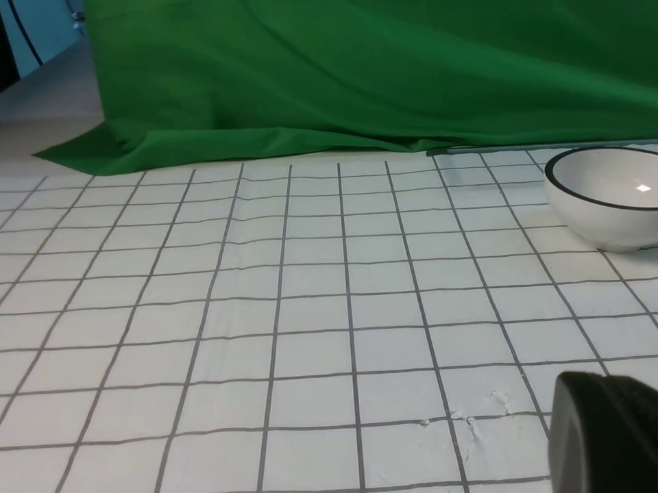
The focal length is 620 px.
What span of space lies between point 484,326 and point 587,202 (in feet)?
0.373

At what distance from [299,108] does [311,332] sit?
12.07 inches

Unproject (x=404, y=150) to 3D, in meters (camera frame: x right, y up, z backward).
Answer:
(0.077, 0.098, -0.631)

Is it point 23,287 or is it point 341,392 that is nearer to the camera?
point 341,392

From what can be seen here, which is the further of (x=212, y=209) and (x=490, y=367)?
(x=212, y=209)

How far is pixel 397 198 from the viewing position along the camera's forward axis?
21.33 inches

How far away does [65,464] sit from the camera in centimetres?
31.2

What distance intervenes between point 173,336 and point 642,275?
0.319 metres

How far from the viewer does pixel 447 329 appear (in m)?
0.384

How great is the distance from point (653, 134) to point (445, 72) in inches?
9.05

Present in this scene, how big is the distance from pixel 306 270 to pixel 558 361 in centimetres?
18.5

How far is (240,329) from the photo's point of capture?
39.5 centimetres

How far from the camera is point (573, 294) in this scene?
407 mm

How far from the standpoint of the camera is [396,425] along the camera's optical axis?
1.043 feet

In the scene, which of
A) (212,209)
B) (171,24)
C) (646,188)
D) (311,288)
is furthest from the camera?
(171,24)

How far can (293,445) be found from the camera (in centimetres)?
31.2

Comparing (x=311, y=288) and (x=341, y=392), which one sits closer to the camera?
(x=341, y=392)

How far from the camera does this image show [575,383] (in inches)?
4.13

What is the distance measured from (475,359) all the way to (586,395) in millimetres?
264

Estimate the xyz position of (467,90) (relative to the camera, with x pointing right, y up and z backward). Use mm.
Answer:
(139, 156, -613)

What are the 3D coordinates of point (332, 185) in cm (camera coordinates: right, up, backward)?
(0.4, 5.7, -57.4)

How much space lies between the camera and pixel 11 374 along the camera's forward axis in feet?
1.221

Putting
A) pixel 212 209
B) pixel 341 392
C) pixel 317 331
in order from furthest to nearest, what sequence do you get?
pixel 212 209
pixel 317 331
pixel 341 392
